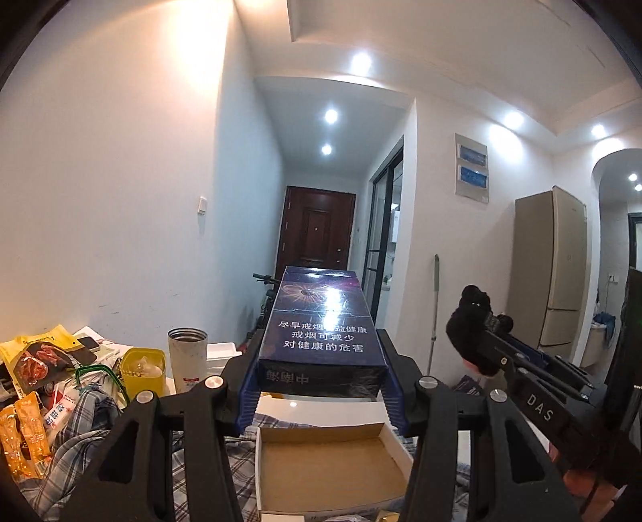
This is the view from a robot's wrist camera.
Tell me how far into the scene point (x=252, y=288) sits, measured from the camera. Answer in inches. 108.7 in
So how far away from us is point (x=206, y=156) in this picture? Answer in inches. 45.5 in
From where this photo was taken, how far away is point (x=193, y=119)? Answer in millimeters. 905 mm
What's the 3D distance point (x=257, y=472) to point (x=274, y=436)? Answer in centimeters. 11.0 cm
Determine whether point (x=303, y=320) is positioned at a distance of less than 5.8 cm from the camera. No
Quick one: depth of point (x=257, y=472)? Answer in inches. 9.9 in
